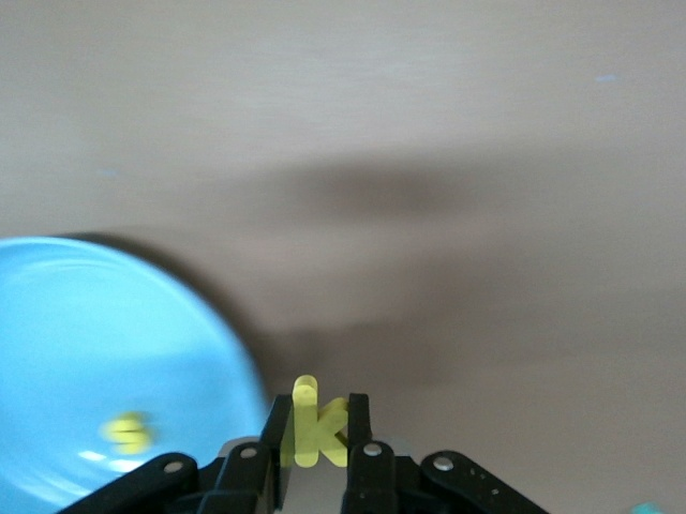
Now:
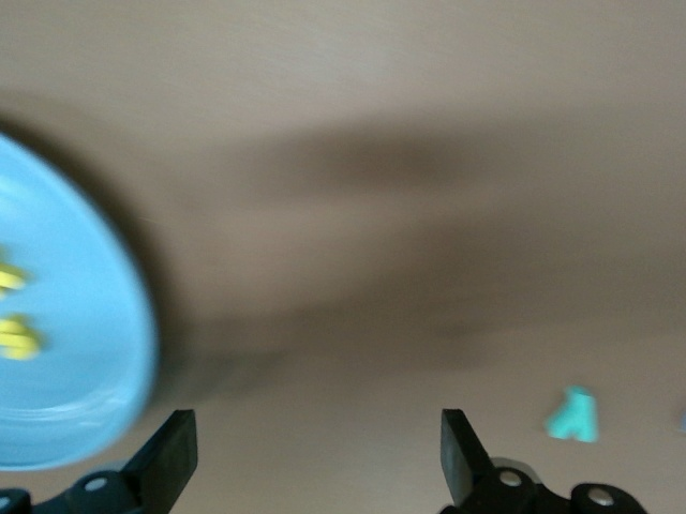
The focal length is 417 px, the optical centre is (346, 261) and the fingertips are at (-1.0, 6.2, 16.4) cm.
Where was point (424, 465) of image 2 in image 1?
out of view
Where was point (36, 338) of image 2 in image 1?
[148, 433]
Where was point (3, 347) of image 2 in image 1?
[120, 444]
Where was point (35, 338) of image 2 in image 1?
[147, 433]
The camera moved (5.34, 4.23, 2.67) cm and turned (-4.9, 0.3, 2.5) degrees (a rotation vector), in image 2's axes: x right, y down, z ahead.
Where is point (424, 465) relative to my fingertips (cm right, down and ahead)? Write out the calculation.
In image 1: out of view, so can't triangulate
Depth ≈ 25.5 cm
Right of the camera ≈ 4.9 cm
Down from the camera ≈ 12.6 cm
Offset = (right, down, depth) - fingertips = (4.9, 12.6, 25.5) - (-1.0, 6.2, 16.4) = (5.9, 6.4, 9.1) cm
Is that point where the fingertips would close? no
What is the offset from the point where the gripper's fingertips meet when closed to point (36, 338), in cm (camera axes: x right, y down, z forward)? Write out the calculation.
In image 1: (148, 433)
Lens distortion: small
Without the rotation = (148, 433) rotated by (4.9, -0.3, -2.5) degrees = (158, 401)
Disparity in x = 158 - 36 = 122 px
Pixels from centre = 158 - 346 = -188 px
Depth = (focal length × move right - pixels from centre × move ahead) / disparity = (417 × 5.34 - (-188) × 2.67) / 122 = (2226.78 - (-501.96)) / 122 = 2728.74 / 122 = 22.4 cm
Right of the camera ≈ -16.8 cm
Down from the camera ≈ 4.2 cm
Offset = (right, down, depth) - fingertips = (-16.8, 4.2, 22.4) - (-1.0, 6.2, 16.4) = (-15.8, -2.0, 6.0) cm
Is that point where the fingertips would close? no
